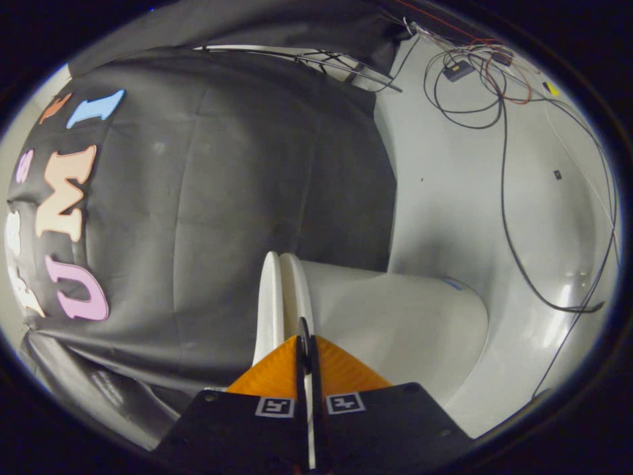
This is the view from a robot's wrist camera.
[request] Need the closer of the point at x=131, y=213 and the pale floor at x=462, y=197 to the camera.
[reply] The pale floor at x=462, y=197.
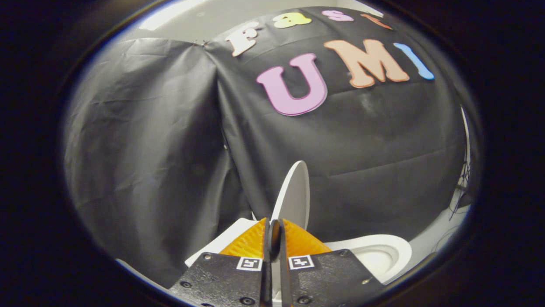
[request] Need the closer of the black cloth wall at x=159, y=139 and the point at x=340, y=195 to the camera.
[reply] The black cloth wall at x=159, y=139.
